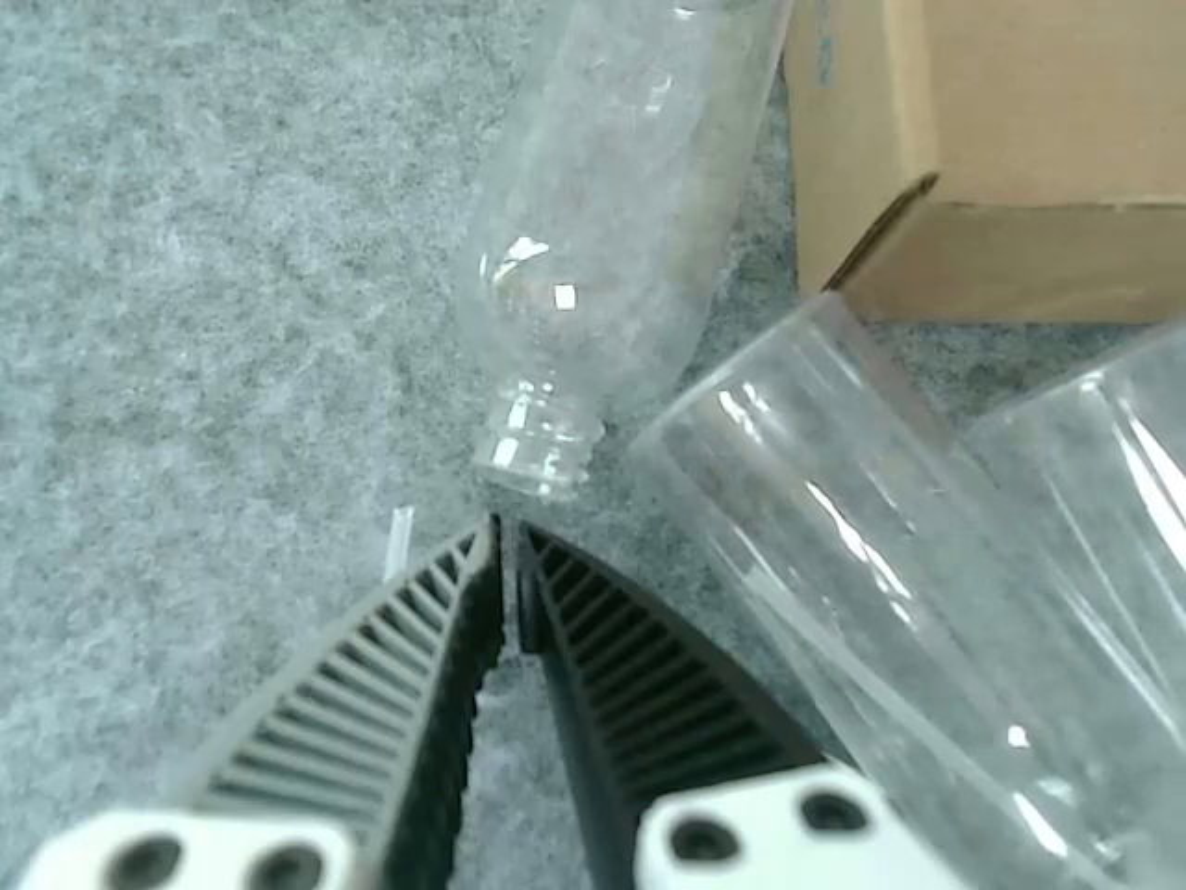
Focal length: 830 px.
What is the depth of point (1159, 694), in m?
0.143
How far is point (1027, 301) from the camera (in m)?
0.156
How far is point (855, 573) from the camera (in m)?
0.152
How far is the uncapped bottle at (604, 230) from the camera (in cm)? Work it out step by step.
Physical size ~ 5.0 cm
Opposite edges: (485, 196), (720, 264)
Size in pixels = sqrt((720 - 485)**2 + (264 - 196)**2) = 245 px
Distance from the camera = focal length * physical size / size in pixels = 830 * 5.0 / 245 = 16.9 cm
